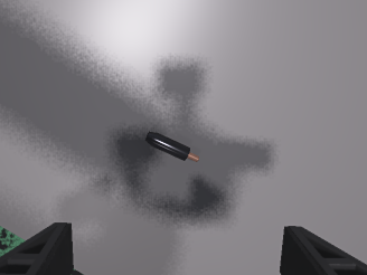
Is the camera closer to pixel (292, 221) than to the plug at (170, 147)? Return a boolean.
False

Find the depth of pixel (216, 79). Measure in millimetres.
Its depth is about 247 mm.

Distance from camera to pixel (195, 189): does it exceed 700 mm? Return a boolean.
False

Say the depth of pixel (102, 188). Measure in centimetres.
Somewhere near 26.2 cm.

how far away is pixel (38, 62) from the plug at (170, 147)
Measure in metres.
Best guess: 0.126 m.

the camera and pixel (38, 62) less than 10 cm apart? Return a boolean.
False

